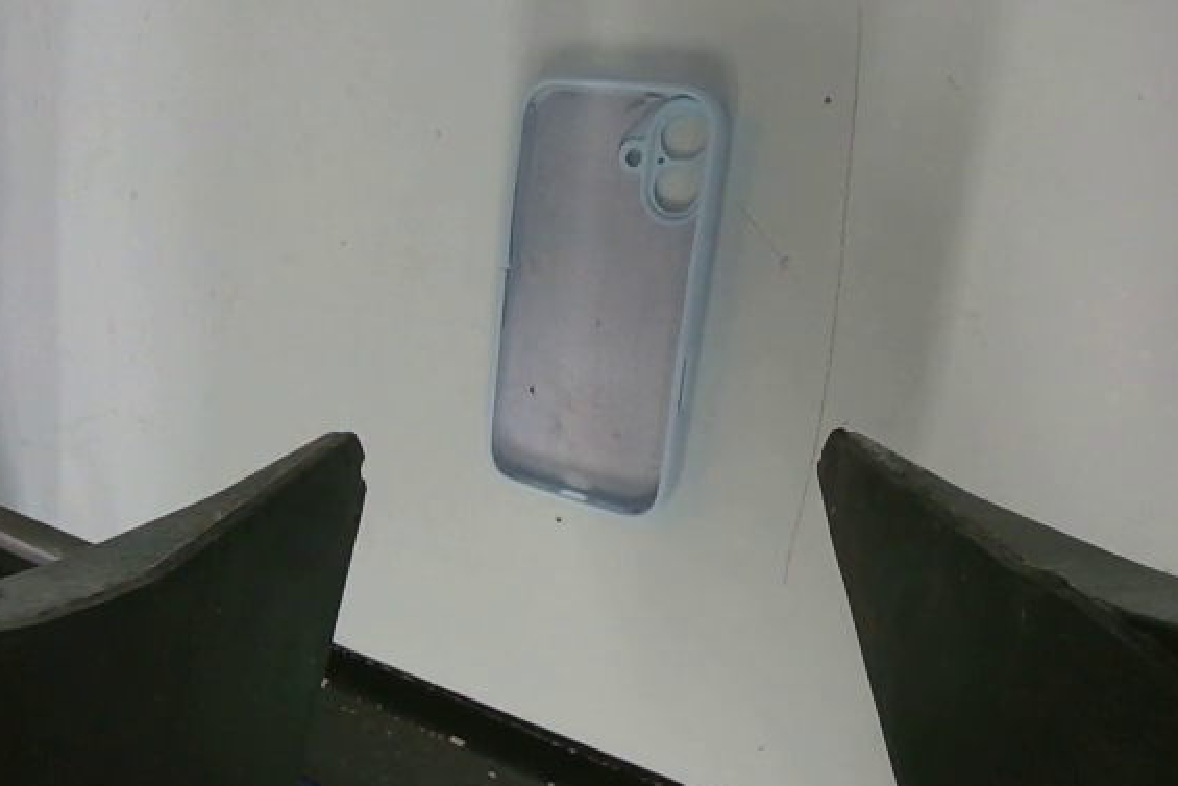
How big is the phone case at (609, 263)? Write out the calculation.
Actual size ≈ 15.2 cm
Edges: (582, 501), (631, 84)
Size in the image = √((631 − 582)² + (501 − 84)²) = 420 px
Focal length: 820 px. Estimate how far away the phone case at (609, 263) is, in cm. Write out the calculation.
Distance = focal length × actual size / size in the image = 820 × 15.2 / 420 = 29.7 cm
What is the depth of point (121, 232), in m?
0.401
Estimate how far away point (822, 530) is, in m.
0.275
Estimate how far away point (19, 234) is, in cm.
43.7
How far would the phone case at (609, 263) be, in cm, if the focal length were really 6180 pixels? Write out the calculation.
Distance = focal length × actual size / size in the image = 6180 × 15.2 / 420 = 223.7 cm
